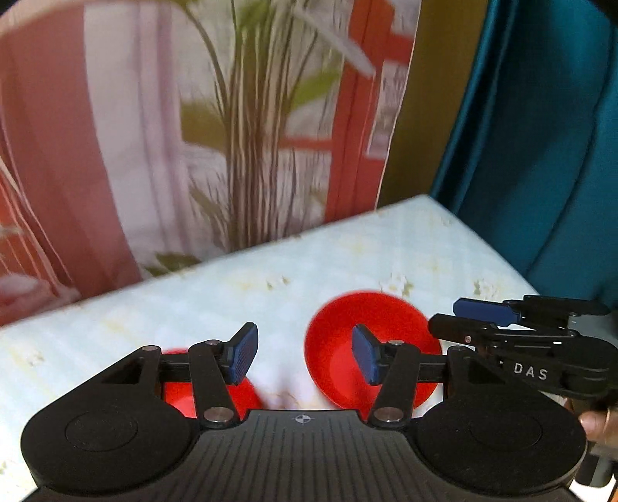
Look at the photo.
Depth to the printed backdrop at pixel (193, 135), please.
11.0 in
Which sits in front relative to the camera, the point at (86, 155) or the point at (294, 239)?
the point at (86, 155)
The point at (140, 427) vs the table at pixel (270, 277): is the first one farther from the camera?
no
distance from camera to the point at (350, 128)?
14.1 in
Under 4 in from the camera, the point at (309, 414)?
yes
